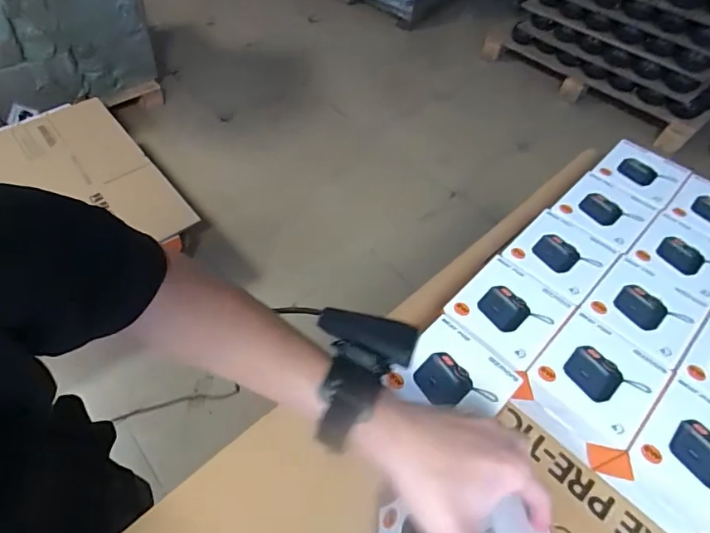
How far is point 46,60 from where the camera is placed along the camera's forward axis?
5.366 feet

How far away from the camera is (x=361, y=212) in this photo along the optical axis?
81.84 inches

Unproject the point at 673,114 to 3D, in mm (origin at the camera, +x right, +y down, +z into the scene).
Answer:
(1246, -617, 2047)

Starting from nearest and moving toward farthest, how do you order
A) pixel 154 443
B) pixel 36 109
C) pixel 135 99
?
pixel 154 443 < pixel 36 109 < pixel 135 99

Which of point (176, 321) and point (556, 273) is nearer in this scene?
point (176, 321)

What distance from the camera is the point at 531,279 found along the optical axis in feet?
1.882

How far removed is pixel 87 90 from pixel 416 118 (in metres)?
1.446

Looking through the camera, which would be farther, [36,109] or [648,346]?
[36,109]

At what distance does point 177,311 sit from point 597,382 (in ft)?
1.337

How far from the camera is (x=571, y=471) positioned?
51.7 centimetres

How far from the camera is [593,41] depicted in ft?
6.812

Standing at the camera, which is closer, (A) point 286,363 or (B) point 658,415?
(A) point 286,363

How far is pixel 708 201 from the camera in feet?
2.247

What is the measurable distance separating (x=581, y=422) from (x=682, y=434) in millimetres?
80

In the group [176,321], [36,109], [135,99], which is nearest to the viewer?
[176,321]

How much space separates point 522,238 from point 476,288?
0.342 ft

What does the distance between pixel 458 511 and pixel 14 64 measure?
196.9 centimetres

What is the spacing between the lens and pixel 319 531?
0.435m

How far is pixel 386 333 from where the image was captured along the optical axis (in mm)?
349

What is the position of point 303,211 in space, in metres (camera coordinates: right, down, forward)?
(-0.245, -0.251, 2.109)

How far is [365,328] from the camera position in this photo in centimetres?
35.2

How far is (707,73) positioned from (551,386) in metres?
2.013

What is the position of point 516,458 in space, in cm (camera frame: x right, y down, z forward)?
(9.7, 11.9, 32.8)
